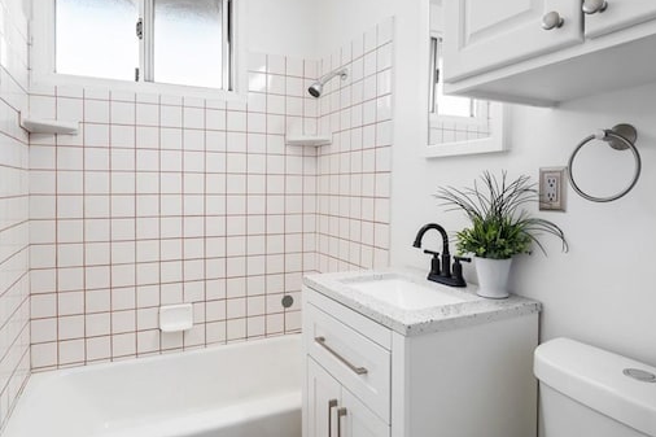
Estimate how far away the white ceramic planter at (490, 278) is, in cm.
123.2
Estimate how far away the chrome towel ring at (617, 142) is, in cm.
97.9
